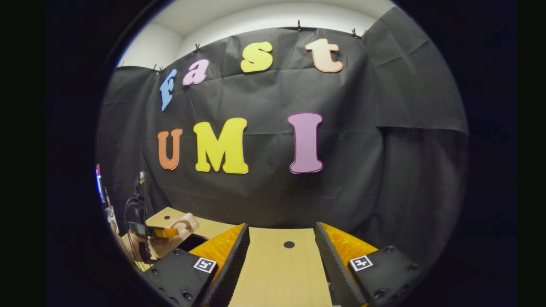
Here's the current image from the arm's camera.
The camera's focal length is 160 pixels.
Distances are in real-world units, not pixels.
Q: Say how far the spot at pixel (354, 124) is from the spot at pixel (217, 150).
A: 28.3 inches
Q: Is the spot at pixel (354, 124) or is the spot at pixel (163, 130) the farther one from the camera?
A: the spot at pixel (163, 130)
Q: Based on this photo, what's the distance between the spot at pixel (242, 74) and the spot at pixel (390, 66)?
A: 31.9 inches
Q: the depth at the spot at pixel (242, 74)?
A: 31.0 inches
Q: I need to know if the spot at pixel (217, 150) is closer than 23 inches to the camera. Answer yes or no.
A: no
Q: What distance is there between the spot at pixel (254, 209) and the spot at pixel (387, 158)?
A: 31.0 inches
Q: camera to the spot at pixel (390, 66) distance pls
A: 22.0 inches
